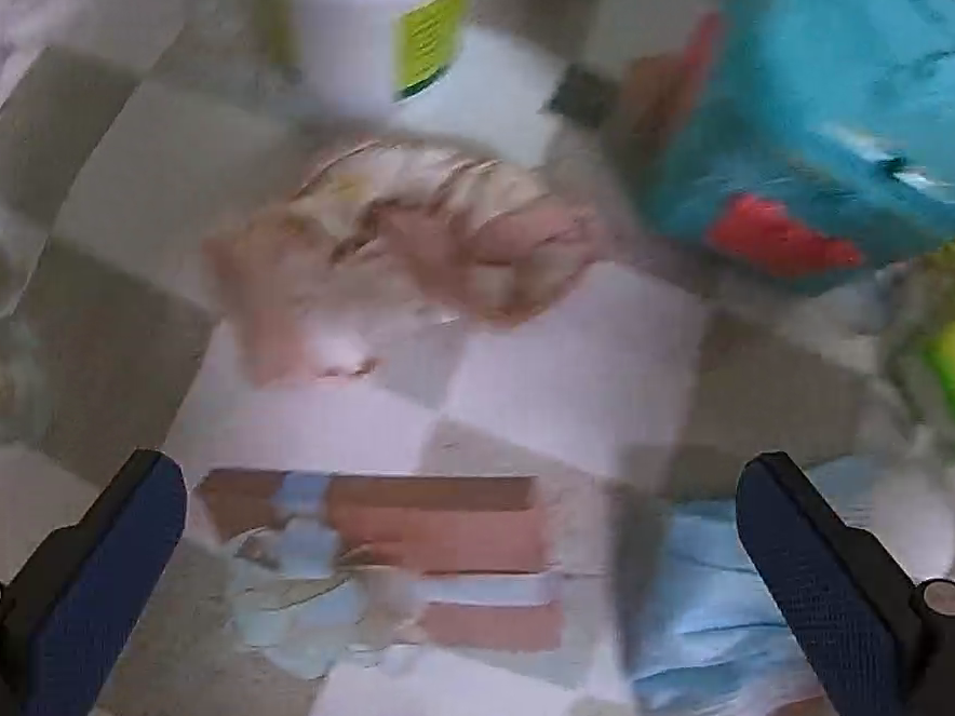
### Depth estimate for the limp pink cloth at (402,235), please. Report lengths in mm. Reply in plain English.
The depth of the limp pink cloth at (402,235) is 162 millimetres.

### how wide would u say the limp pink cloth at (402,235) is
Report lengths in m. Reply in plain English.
The width across the limp pink cloth at (402,235) works out to 0.049 metres.

